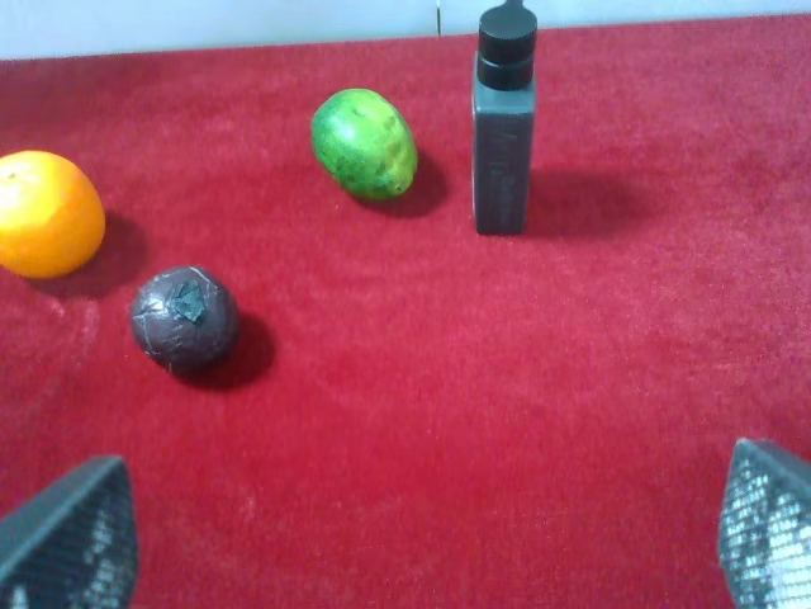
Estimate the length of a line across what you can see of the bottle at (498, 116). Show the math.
True size ~ 3.3 cm
Endpoints: (473, 116), (533, 117)
Apparent size = sqrt((533 - 473)**2 + (117 - 116)**2) = 60 px
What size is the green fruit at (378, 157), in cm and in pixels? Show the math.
True size ~ 8.0 cm
Endpoints: (324, 102), (408, 187)
Apparent size = sqrt((408 - 324)**2 + (187 - 102)**2) = 120 px
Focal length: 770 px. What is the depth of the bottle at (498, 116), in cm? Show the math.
Distance from the camera = focal length * true size / apparent size = 770 * 3.3 / 60 = 42.4 cm
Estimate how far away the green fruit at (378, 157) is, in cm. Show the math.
Distance from the camera = focal length * true size / apparent size = 770 * 8.0 / 120 = 51.3 cm
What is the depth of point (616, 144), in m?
0.557
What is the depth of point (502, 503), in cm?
39.9
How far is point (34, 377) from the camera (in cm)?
46.4
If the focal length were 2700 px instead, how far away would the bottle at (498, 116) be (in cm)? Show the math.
Distance from the camera = focal length * true size / apparent size = 2700 * 3.3 / 60 = 148.5 cm
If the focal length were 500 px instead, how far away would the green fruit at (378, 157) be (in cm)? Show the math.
Distance from the camera = focal length * true size / apparent size = 500 * 8.0 / 120 = 33.3 cm
